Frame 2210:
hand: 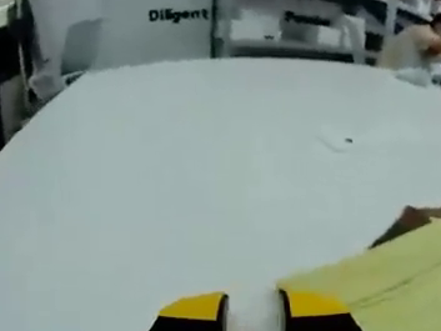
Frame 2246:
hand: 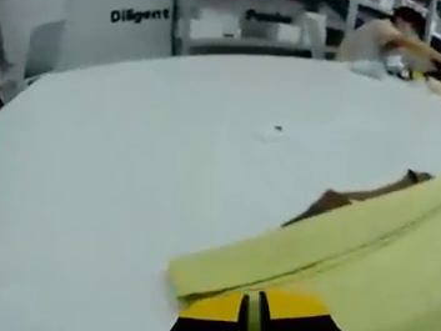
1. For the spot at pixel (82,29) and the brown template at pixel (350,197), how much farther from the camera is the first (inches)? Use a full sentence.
The difference in camera distance, the spot at pixel (82,29) minus the brown template at pixel (350,197), is 66.6 inches.
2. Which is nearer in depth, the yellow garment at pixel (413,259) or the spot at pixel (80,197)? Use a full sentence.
The nearer to the camera, of the yellow garment at pixel (413,259) and the spot at pixel (80,197), is the yellow garment at pixel (413,259).
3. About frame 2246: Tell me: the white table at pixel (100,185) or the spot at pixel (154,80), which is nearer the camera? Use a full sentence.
Of the white table at pixel (100,185) and the spot at pixel (154,80), nearest the camera position is the white table at pixel (100,185).
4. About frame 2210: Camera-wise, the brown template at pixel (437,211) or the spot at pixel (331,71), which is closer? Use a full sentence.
From the camera's viewpoint, the closer of the brown template at pixel (437,211) and the spot at pixel (331,71) is the brown template at pixel (437,211).
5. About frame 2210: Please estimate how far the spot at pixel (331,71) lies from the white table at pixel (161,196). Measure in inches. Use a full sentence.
The segment joining the spot at pixel (331,71) and the white table at pixel (161,196) has a length of 25.7 inches.
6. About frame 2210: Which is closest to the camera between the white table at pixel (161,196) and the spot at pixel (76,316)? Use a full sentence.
Checking the white table at pixel (161,196) against the spot at pixel (76,316), the one with less depth is the spot at pixel (76,316).
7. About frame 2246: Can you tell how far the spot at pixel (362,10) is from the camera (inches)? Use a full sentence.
From where the picture was taken, the spot at pixel (362,10) is about 92.8 inches away.
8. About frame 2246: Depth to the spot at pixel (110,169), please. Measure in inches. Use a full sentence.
The spot at pixel (110,169) has a depth from the camera of 9.4 inches.
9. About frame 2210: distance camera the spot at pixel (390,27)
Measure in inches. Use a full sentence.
The camera is separated from the spot at pixel (390,27) by 70.4 inches.
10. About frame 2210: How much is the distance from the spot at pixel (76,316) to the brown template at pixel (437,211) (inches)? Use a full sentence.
The estimated distance from the brown template at pixel (437,211) to the spot at pixel (76,316) is 11.5 inches.
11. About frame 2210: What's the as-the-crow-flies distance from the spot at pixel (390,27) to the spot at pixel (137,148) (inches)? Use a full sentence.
The direct distance between the spot at pixel (390,27) and the spot at pixel (137,148) works out to 98.3 inches.
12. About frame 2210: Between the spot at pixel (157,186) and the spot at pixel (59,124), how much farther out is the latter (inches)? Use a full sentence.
Relative to the spot at pixel (157,186), the spot at pixel (59,124) is further back by 5.5 inches.
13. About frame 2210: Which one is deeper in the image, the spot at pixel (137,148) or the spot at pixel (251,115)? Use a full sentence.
Between the spot at pixel (251,115) and the spot at pixel (137,148), the one lying at greater depth is the spot at pixel (251,115).
